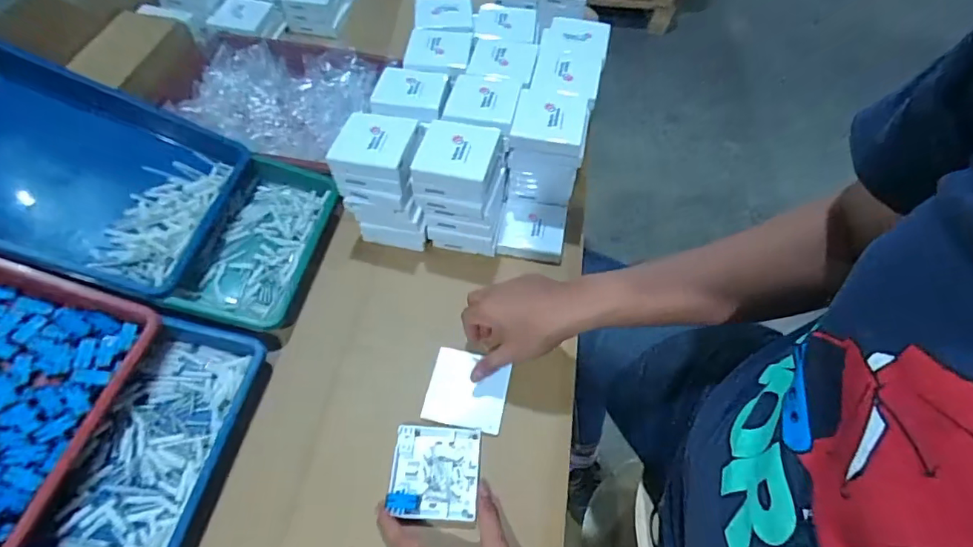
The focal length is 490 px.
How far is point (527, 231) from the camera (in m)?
0.652
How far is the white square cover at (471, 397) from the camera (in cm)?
54.5
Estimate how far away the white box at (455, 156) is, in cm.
56.9
